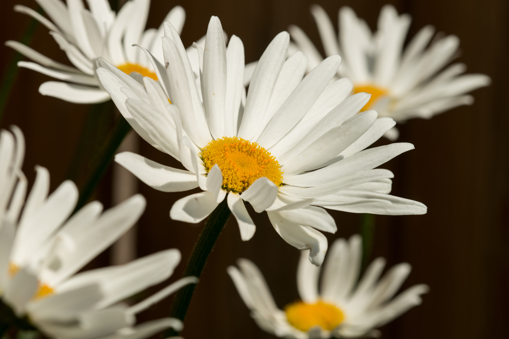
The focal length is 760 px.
Q1. How long do you think the yellow disc floret @ (241, 163) is? Answer in a sentence.
A1. Along its longest axis, the yellow disc floret @ (241, 163) measures 2.0 centimeters.

